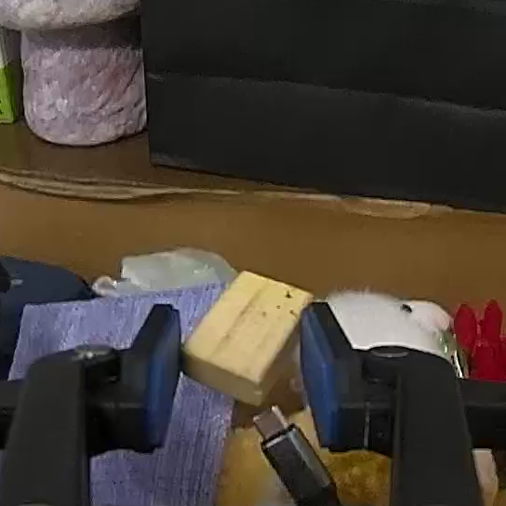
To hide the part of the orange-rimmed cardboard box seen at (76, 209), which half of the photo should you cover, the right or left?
left
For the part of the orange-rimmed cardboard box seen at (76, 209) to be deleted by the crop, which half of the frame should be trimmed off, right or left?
left
